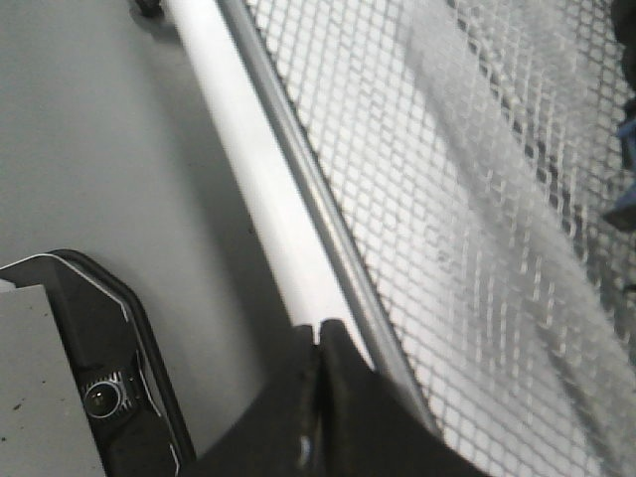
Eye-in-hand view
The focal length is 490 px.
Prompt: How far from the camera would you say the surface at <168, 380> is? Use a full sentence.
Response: The distance between the lens and the surface at <168, 380> is 83.8 cm.

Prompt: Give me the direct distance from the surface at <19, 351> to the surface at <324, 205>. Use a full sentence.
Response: Taking depth into account, the surface at <19, 351> and the surface at <324, 205> are 55.9 cm apart.

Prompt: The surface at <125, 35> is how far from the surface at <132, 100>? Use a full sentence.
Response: A string stretched from the surface at <132, 100> to the surface at <125, 35> would measure 15.1 cm.

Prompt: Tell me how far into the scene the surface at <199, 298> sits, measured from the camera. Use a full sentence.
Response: Along the camera's viewing axis, the surface at <199, 298> is 92.4 cm out.

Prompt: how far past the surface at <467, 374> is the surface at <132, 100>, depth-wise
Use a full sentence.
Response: The surface at <132, 100> is farther from the camera than the surface at <467, 374> by 81.3 cm.

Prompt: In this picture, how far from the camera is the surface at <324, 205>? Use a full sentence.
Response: The camera is separated from the surface at <324, 205> by 20.5 cm.

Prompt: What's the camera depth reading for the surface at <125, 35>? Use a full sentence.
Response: The distance between the camera and the surface at <125, 35> comes out to 104.0 cm.

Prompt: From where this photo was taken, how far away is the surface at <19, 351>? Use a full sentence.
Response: Relative to the camera, the surface at <19, 351> sits at a depth of 60.0 cm.

